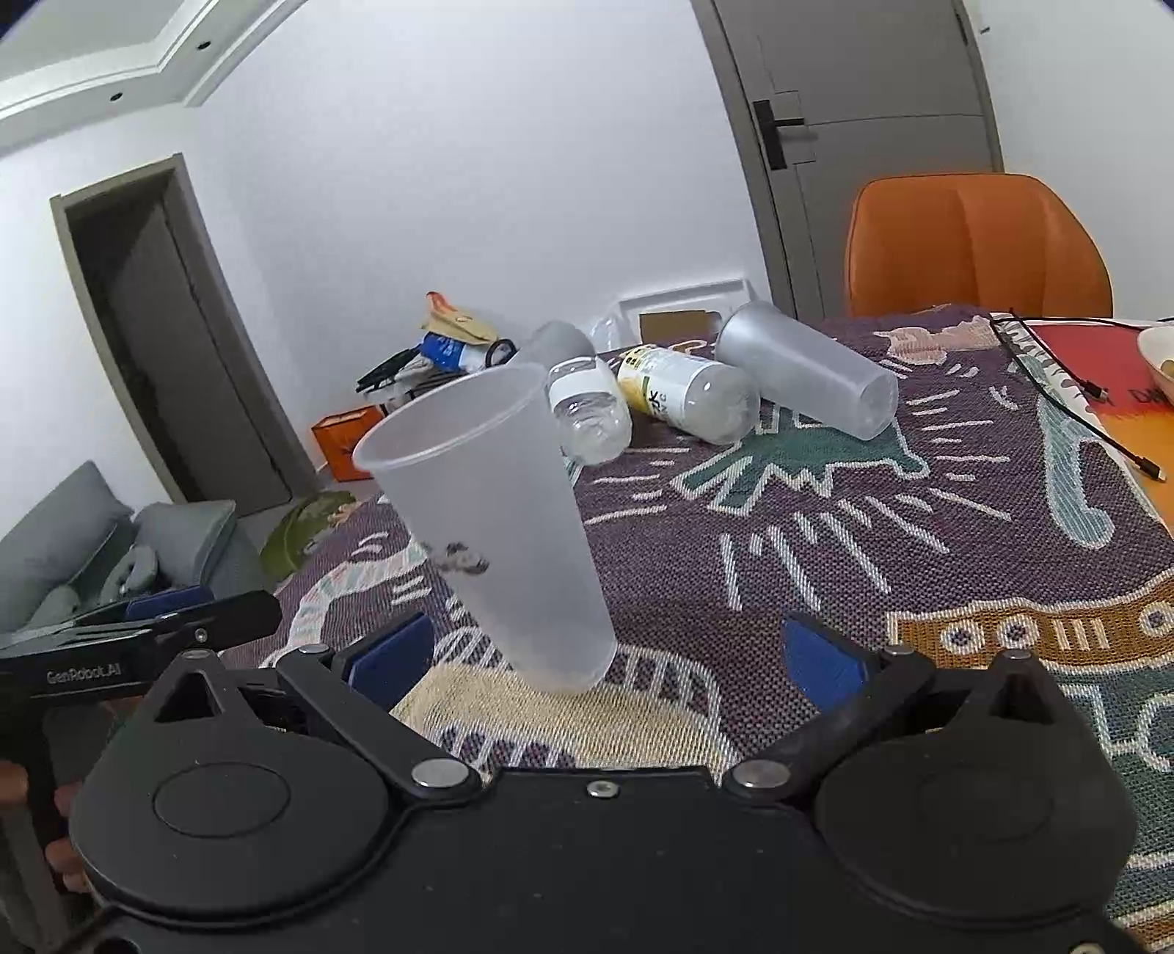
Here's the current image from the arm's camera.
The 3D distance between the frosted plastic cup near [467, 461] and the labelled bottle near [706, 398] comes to 9.8 inches.
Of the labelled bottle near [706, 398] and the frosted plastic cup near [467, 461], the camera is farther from the labelled bottle.
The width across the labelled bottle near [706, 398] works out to 2.2 inches.
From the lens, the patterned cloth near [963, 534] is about 10.0 inches away.
